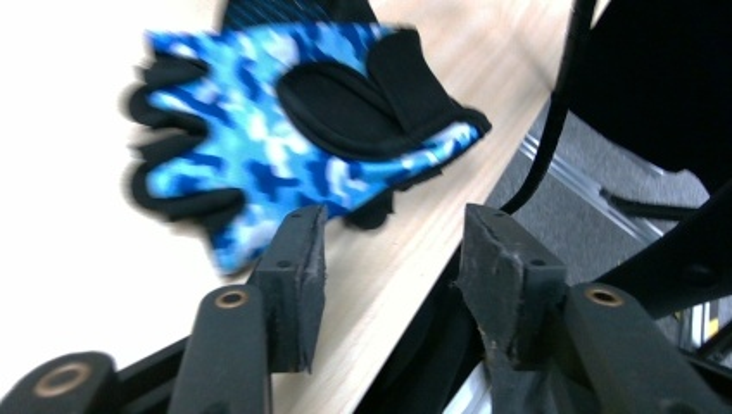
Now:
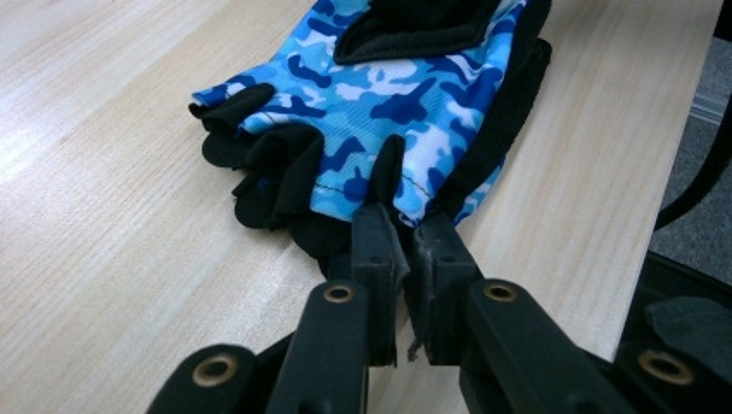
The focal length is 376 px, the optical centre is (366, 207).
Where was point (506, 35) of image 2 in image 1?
moved
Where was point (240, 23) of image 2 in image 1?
out of view
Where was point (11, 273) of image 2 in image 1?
out of view
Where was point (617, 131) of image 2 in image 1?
hidden
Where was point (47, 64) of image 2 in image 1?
out of view
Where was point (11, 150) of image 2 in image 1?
out of view
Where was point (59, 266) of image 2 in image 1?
out of view
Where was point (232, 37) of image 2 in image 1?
out of view
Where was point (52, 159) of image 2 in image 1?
out of view
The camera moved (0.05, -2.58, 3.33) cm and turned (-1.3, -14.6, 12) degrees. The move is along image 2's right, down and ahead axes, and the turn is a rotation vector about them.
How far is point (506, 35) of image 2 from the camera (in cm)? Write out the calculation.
Same point in image 1: it moved, so can't triangulate
Depth ≈ 10.9 cm
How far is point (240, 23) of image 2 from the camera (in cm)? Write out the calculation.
Same point in image 1: out of view, so can't triangulate
Depth ≈ 16.4 cm
